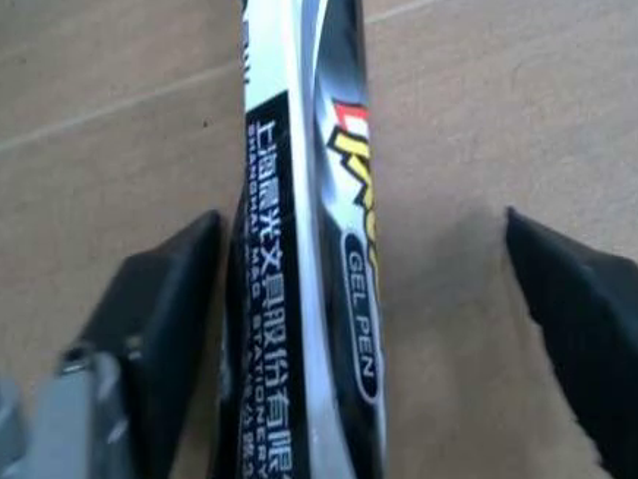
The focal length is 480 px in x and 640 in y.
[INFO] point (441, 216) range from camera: 14cm
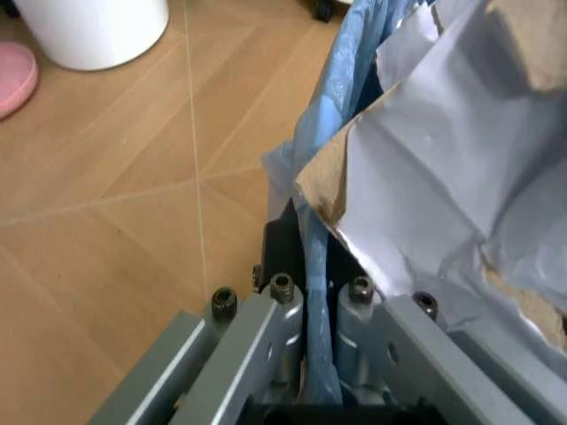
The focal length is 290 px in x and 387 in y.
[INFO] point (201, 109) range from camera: 69cm
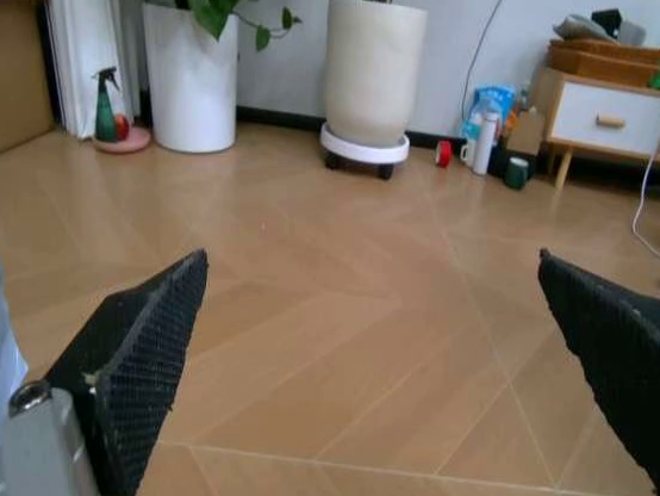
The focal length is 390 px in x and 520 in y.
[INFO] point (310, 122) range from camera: 207cm
